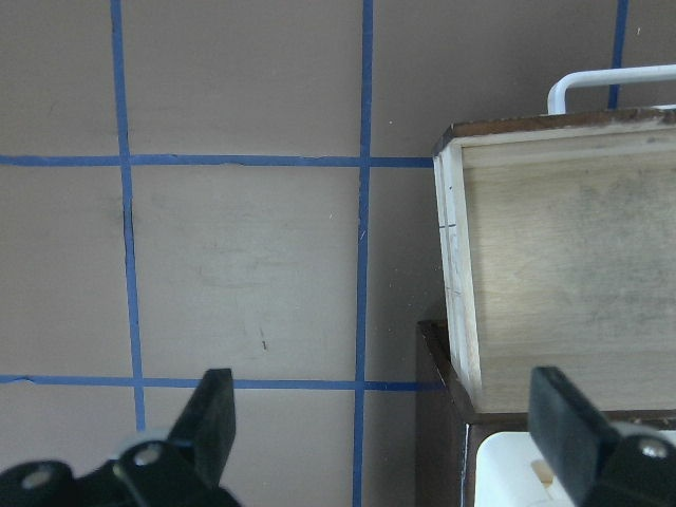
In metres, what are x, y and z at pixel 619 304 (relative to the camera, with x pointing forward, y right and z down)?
(0.389, 0.215, 0.041)

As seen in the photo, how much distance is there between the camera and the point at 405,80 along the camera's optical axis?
47.8 cm

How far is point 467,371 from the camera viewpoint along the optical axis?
36.1 centimetres

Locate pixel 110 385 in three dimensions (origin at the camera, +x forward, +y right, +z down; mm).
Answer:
(533, -256, 144)

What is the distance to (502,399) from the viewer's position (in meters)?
0.391

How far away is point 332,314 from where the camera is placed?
0.518 m

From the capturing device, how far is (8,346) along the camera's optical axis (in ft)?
1.730

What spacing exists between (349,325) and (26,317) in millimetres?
342

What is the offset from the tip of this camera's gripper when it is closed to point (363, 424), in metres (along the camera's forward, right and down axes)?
(0.378, 0.007, 0.148)

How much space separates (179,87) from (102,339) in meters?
0.275

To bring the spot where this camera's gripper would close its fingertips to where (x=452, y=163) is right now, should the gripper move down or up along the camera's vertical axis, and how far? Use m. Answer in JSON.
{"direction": "up", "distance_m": 0.101}

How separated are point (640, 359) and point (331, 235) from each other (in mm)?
292

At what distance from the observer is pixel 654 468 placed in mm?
90

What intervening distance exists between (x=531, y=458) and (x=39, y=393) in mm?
510

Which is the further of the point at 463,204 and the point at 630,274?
the point at 630,274

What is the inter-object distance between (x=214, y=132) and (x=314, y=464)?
370mm

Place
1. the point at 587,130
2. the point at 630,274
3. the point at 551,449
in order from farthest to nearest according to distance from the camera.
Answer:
the point at 630,274, the point at 587,130, the point at 551,449

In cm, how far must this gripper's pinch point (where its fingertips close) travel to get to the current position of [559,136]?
24.6

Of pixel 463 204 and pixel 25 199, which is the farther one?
pixel 25 199

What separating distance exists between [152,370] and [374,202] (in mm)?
297

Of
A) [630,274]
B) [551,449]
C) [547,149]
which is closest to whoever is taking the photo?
[551,449]

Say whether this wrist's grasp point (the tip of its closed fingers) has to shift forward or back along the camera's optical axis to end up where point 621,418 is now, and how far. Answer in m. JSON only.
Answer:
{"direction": "forward", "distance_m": 0.156}

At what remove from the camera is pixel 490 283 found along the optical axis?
390 millimetres

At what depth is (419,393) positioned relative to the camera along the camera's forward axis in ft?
1.642

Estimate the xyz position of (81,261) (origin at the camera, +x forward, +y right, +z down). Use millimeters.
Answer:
(511, -274, 9)

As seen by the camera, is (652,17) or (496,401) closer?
(496,401)

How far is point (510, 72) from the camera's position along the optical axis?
476 mm
